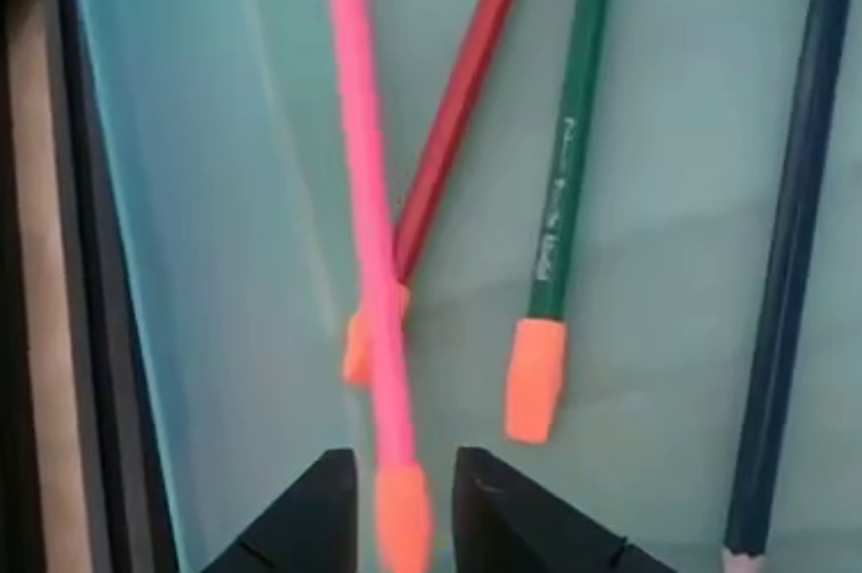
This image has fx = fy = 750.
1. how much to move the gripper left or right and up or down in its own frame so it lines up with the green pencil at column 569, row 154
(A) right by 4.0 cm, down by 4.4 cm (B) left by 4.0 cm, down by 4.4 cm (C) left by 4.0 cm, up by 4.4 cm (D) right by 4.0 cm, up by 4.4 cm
D
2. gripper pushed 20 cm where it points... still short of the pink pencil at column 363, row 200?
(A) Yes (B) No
B
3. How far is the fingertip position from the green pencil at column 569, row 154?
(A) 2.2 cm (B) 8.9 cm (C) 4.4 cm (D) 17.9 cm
B
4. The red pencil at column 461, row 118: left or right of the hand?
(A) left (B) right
B
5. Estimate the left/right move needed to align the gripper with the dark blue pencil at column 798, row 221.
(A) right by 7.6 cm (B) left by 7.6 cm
A
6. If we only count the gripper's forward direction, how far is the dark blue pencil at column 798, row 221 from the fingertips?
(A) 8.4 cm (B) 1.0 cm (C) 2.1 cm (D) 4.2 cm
D
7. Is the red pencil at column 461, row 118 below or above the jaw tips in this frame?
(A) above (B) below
A
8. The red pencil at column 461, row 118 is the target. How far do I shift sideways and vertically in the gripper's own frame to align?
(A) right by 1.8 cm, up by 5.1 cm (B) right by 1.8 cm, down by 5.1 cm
A
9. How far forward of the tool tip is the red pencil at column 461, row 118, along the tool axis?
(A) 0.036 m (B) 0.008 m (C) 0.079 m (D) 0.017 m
C
